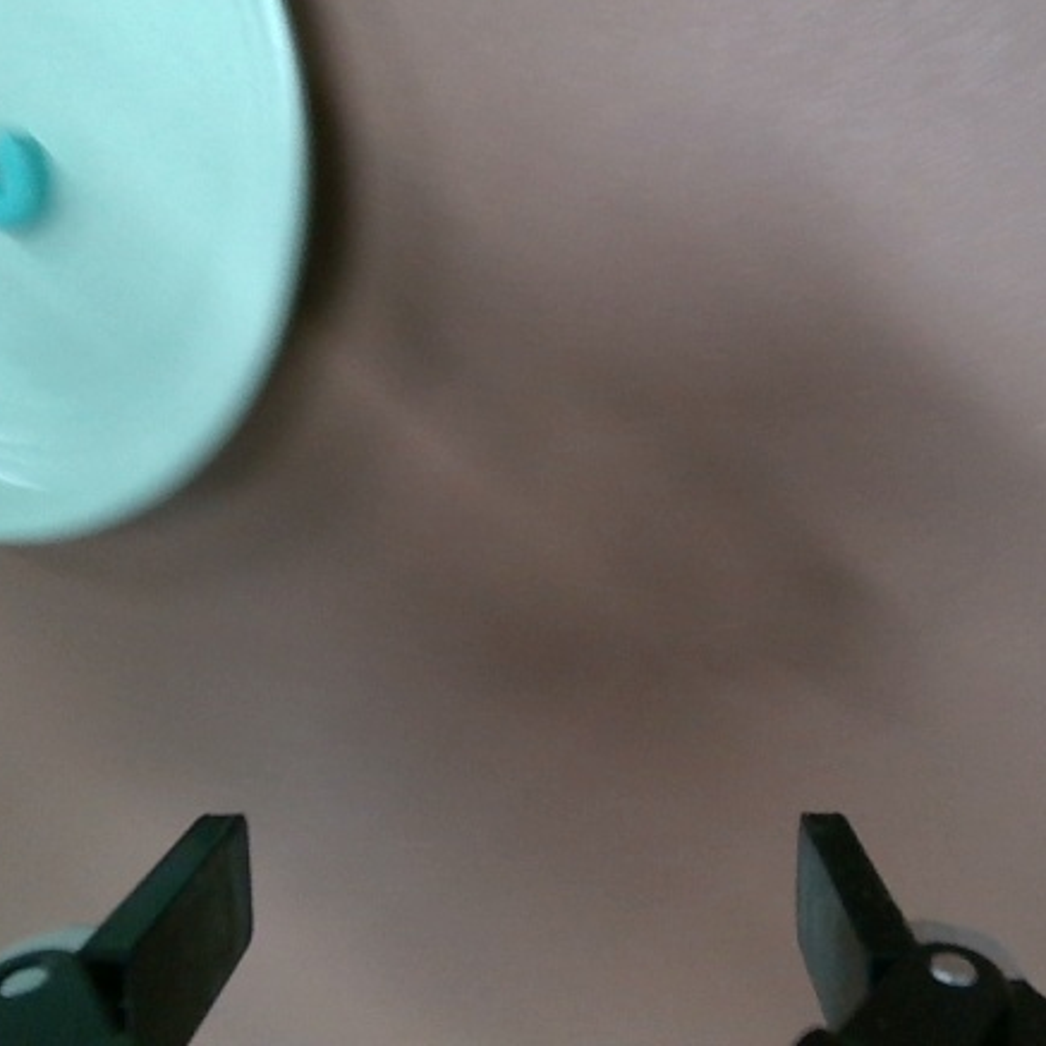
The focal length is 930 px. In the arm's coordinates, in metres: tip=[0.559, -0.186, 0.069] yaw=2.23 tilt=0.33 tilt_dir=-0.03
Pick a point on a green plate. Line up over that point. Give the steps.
Green plate: at (20, 386)
Going straight down, the gripper lands at: (607, 629)
Offset right in the image ≈ -0.156 m
Offset up in the image ≈ 0.059 m
Image right, in the arm's axes = (cos(yaw), sin(yaw)) = (cos(2.23), sin(2.23)) = (-0.612, 0.790)
Image up, in the arm's axes = (-sin(yaw), cos(yaw)) = (-0.790, -0.612)
Move = offset right * image right + offset up * image up = -0.156 * (-0.612, 0.790) + 0.059 * (-0.790, -0.612) = (0.049, -0.159) m
Goal = tip + move = (0.559, -0.186) + (0.049, -0.159) = (0.608, -0.345) m
Distance to move = sqrt(0.049^2 + (-0.159)^2) = 0.166 m
Lined up to begin with (within 0.02 m)? 0.166 >= 0.02, so no
